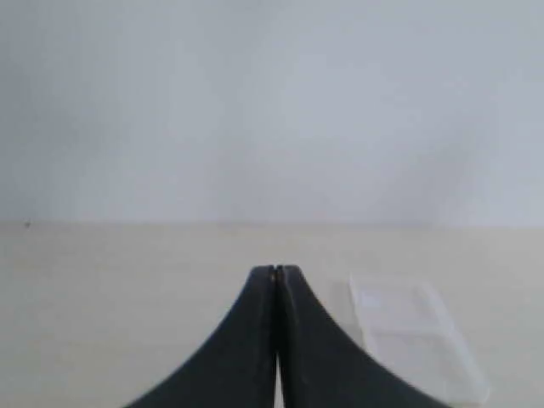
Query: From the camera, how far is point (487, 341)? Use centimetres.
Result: approximately 49.8 cm
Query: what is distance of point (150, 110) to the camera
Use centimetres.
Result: approximately 62.9 cm
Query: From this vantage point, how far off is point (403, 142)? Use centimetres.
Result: approximately 70.7 cm
